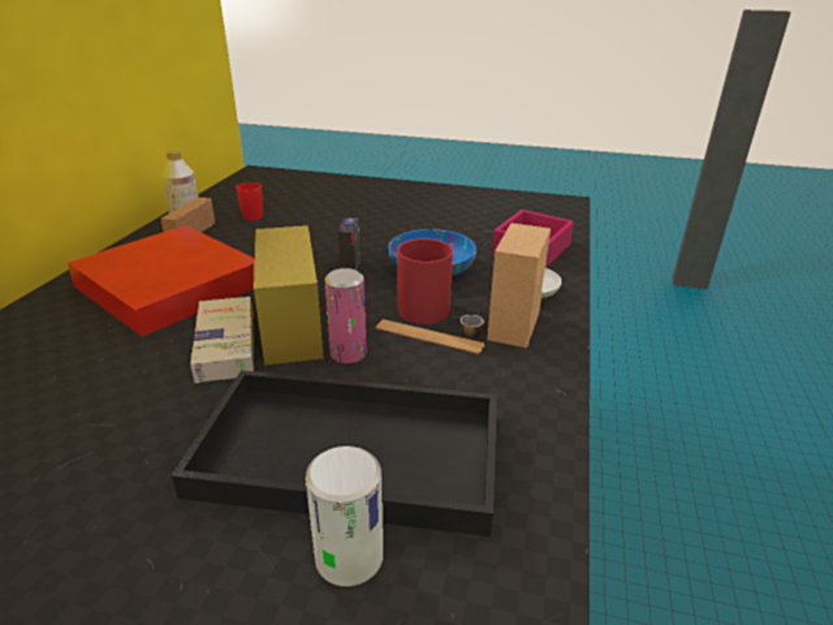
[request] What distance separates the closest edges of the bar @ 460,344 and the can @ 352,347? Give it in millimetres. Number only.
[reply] 56
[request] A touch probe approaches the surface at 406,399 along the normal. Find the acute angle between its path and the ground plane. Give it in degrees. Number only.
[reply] 1
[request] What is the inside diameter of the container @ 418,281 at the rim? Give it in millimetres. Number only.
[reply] 84
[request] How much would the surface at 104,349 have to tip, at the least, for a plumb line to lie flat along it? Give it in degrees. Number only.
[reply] 90
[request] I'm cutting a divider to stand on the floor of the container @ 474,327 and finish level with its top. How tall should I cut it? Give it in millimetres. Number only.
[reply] 17
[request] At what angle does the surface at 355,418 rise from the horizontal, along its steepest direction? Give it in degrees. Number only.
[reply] 0
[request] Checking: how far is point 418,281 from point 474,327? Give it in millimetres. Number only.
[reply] 113
